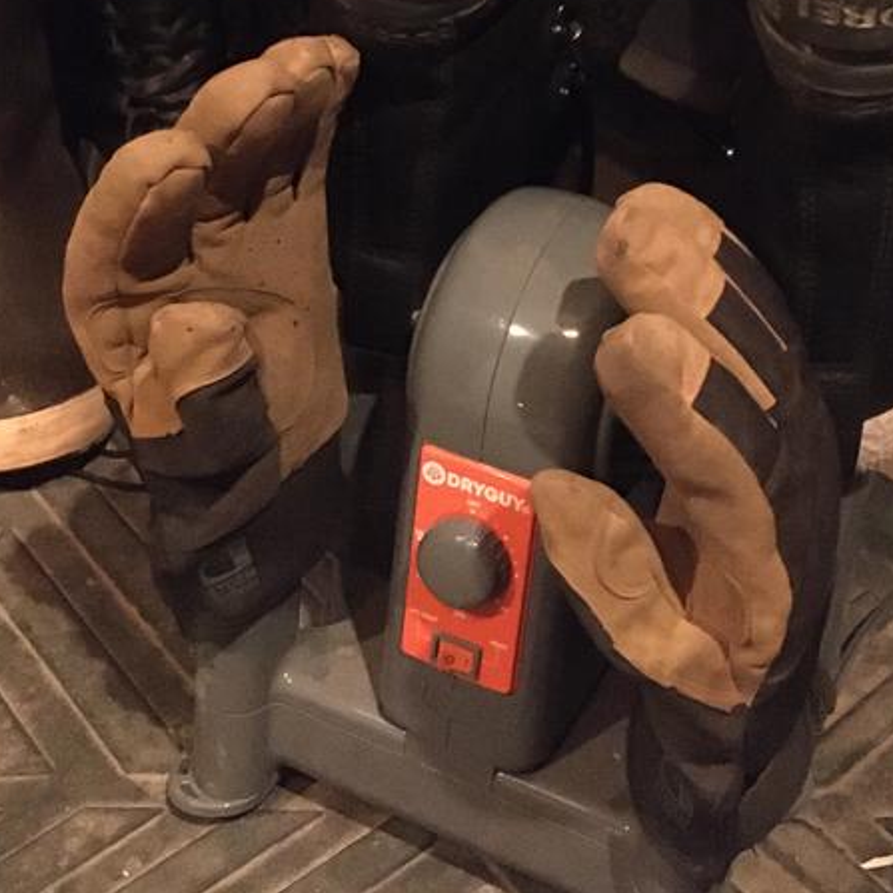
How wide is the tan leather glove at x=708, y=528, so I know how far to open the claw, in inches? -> 3.8
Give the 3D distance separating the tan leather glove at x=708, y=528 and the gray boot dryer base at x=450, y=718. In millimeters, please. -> 184
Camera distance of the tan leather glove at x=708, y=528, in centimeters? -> 82.1
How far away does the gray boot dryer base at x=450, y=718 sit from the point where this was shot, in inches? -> 37.5
